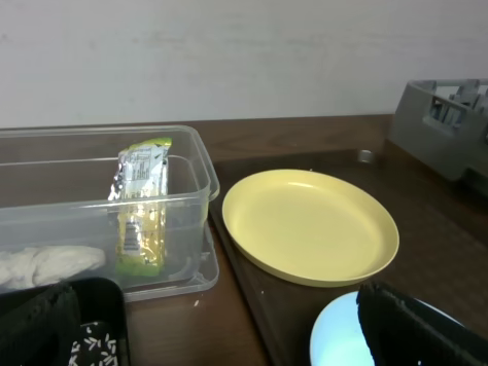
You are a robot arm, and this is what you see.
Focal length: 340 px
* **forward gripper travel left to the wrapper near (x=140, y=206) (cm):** 14
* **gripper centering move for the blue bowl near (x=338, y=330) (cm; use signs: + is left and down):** [-9, 13]
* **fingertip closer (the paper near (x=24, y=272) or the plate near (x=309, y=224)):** paper
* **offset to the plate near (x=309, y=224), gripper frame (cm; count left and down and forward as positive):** [-10, 14, 24]
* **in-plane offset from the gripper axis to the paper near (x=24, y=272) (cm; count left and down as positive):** [15, 10]
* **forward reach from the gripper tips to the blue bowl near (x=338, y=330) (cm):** 10
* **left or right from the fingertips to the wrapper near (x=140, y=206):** left
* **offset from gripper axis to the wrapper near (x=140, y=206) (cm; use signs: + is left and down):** [5, 5]
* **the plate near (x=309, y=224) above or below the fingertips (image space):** above
